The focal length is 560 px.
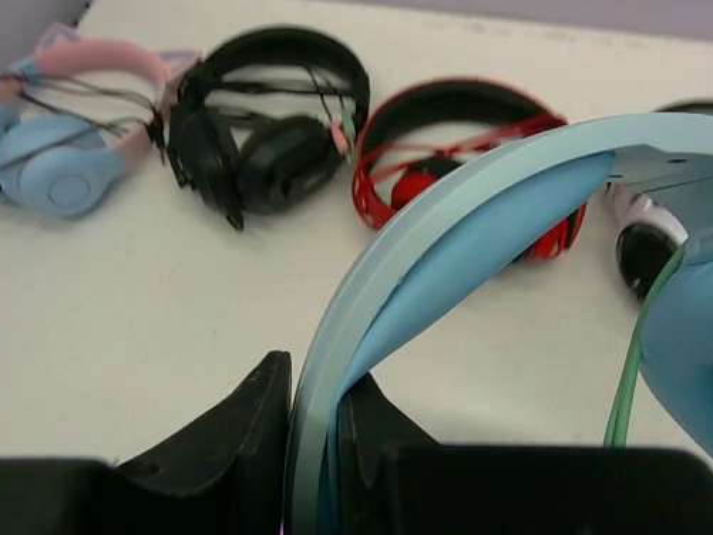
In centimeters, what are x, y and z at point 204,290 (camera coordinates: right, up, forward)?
(-12.2, -1.9, 43.8)

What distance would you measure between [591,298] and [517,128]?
5.33 inches

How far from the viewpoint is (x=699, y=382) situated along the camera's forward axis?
16.7 centimetres

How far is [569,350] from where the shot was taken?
1.293ft

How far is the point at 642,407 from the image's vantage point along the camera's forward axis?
0.372m

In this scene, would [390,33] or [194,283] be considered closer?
[194,283]

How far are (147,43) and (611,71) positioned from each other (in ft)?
1.476

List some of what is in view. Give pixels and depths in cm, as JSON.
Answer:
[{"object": "blue headband", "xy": [444, 225], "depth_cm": 10.3}]

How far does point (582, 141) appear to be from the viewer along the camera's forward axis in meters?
0.105

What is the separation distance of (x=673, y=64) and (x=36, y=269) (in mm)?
581

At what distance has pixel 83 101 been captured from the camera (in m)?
0.525

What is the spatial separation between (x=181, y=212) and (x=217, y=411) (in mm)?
404

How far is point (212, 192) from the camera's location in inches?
16.48

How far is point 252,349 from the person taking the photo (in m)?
0.412

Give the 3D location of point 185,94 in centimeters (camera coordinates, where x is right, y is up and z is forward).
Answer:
(-14.7, 14.8, 47.9)

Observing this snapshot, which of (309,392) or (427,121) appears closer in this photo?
(309,392)

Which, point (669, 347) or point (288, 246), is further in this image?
point (288, 246)

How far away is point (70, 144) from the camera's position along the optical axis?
1.417ft
